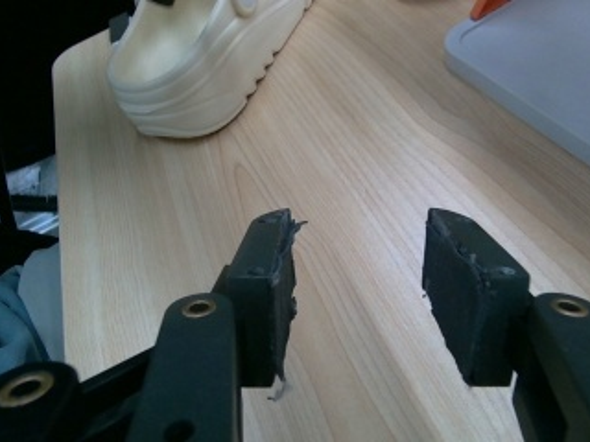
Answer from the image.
I'd like the distance from the camera to point (x=544, y=341). Report lengths in centimetres. Tell me briefly.
Depth: 6.2cm.

ok so point (x=305, y=216) and point (x=524, y=363), which one is further away from the camera in this shot
Tell me briefly.
It's point (x=305, y=216).

Give me the range from the camera to point (x=155, y=312). Report lengths in centimetres. Tell me briefly.
Estimated at 22.1cm.

Which is the more faraway one, point (x=391, y=378) or point (x=496, y=111)? Tell me briefly.
I'd go with point (x=496, y=111).

Not the pixel distance, the real one: how far is point (x=305, y=216) from point (x=155, y=312)? Report lengths in centimetres. Tell me briefly.
About 9.5cm apart.

Find the distance between point (x=524, y=363) and point (x=391, y=378). Report lengths in centimetres. Tell me briefly.
Roughly 10.5cm in a straight line.

how far away is point (x=106, y=102) from the camera in this shot
Report lengths in centimetres. Tell me briefly.
Around 34.5cm.

